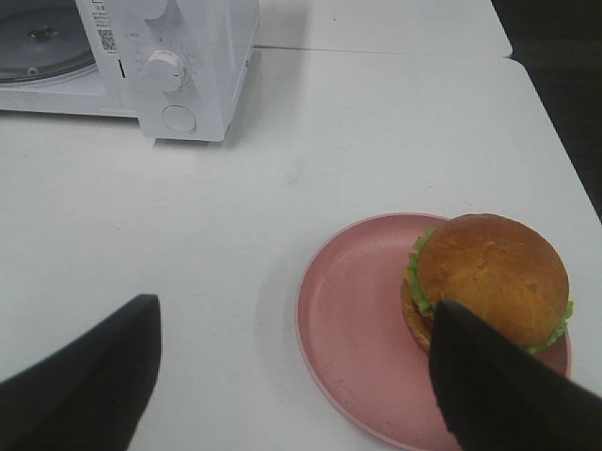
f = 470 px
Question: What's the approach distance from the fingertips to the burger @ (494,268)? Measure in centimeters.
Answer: About 15.1 cm

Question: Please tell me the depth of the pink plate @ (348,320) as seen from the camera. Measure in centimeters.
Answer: About 38.2 cm

